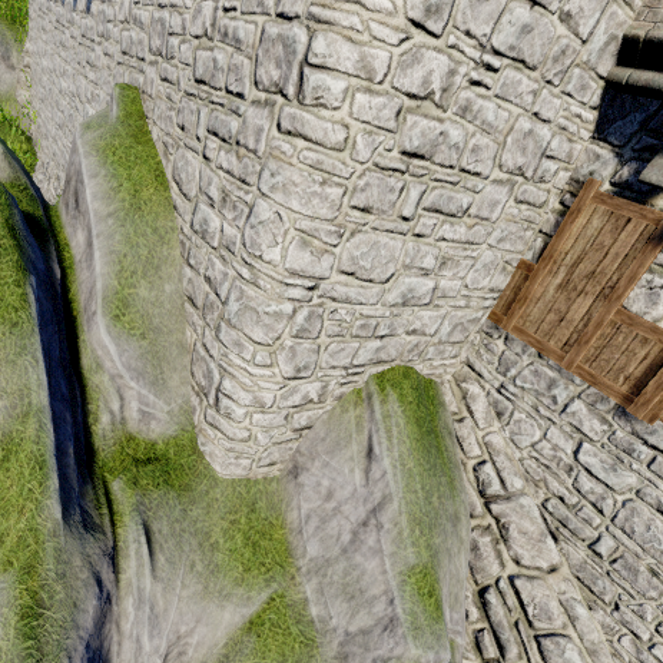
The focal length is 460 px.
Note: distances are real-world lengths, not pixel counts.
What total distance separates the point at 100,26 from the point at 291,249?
798 cm

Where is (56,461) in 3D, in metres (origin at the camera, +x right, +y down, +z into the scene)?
(-2.82, 1.34, 4.36)

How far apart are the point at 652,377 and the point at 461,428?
2607mm

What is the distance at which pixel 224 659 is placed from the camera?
5.50 metres

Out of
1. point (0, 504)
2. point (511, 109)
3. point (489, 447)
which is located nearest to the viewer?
point (0, 504)

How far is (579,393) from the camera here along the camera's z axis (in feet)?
21.1

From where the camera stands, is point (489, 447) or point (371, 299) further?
point (489, 447)

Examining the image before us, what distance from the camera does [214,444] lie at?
5.93 metres

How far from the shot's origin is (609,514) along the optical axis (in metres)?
6.18

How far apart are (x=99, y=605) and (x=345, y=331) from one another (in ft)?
13.2

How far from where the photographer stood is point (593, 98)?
19.4ft

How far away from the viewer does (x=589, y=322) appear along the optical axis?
6340mm

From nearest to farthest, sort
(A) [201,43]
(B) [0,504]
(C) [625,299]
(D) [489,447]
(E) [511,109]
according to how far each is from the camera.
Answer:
(B) [0,504]
(E) [511,109]
(A) [201,43]
(C) [625,299]
(D) [489,447]

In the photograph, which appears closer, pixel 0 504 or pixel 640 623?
pixel 0 504

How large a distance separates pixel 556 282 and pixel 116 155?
649cm

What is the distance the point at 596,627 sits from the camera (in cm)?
627

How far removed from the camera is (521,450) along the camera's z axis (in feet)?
23.1

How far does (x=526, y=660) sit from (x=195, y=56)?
930cm

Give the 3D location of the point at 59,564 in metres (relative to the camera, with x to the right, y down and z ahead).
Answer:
(-2.63, 2.26, 4.06)

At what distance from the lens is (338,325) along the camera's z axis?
5.48 meters

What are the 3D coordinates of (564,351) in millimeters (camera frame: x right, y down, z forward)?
(3113, 298, 6562)

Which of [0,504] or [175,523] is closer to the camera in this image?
[0,504]

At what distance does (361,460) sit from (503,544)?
9.01ft
